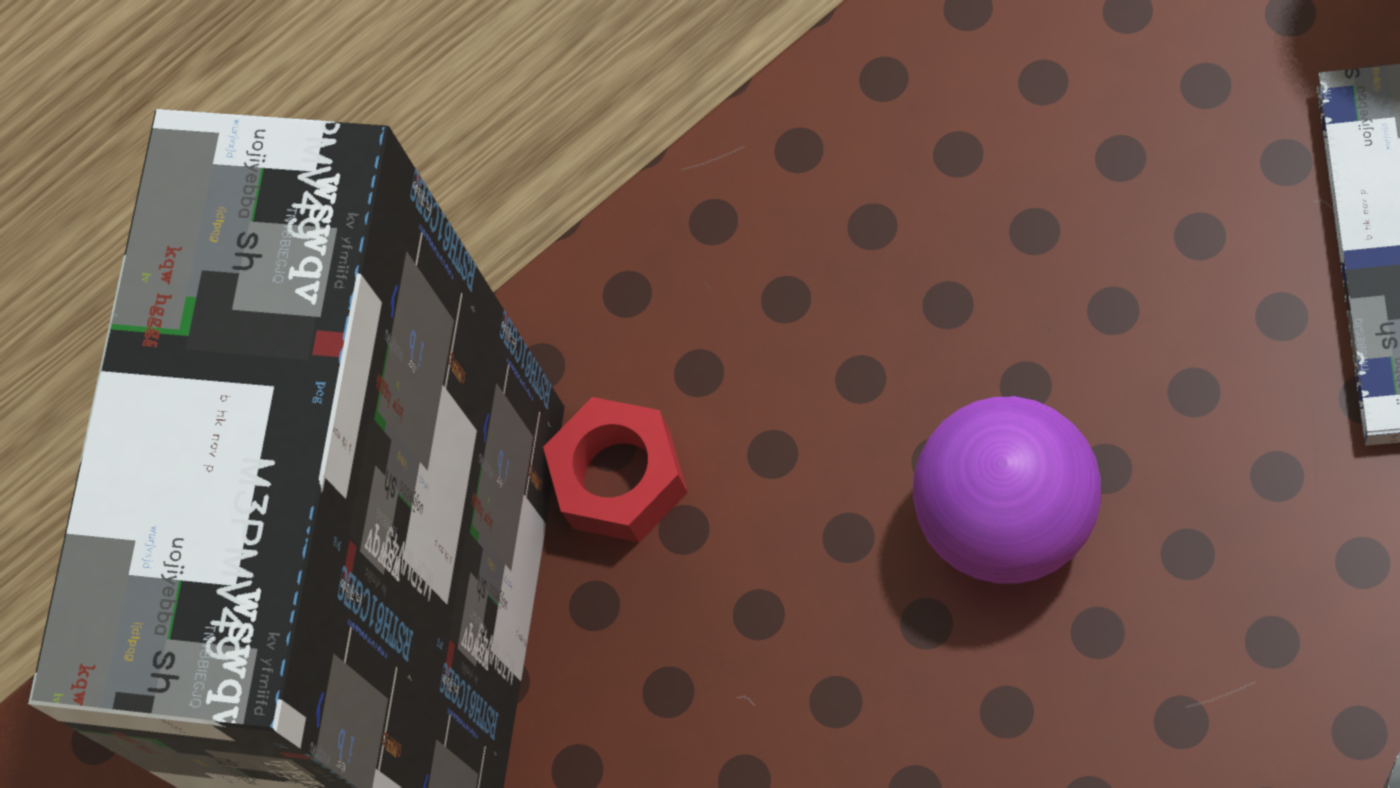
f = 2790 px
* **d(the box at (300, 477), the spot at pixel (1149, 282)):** 33.1 cm
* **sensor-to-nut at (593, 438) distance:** 88.6 cm
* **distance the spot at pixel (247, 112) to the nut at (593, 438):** 116.2 cm
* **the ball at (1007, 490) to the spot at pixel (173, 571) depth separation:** 15.3 cm
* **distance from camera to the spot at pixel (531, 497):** 87.0 cm
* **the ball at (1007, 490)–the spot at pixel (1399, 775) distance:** 14.9 cm
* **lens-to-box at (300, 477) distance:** 66.6 cm
